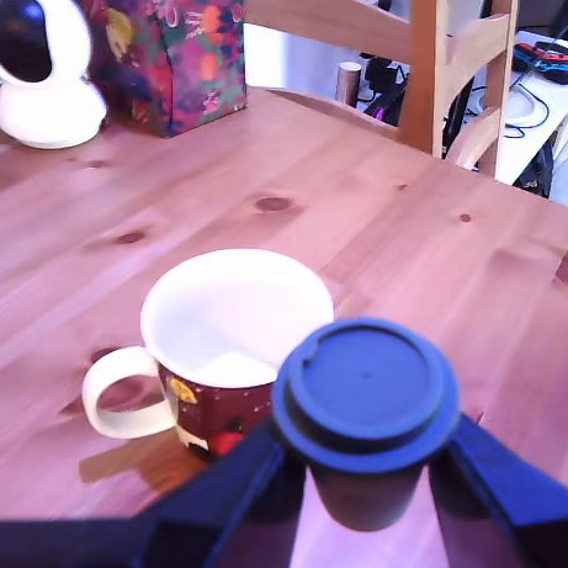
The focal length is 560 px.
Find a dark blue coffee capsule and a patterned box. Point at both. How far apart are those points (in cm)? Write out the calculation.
Dark blue coffee capsule: pixel (366, 399), depth ≈ 9.5 cm
Patterned box: pixel (171, 48), depth ≈ 44.3 cm
Offset across the image ≈ 24.4 cm
Depth offset = 44.3 - 9.5 = 34.8 cm
Distance = √(offset across the image² + depth offset²) = √(24.4² + 34.8²) = 42.5 cm
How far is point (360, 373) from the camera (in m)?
0.100
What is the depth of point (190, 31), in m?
0.447
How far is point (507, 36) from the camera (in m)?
0.752
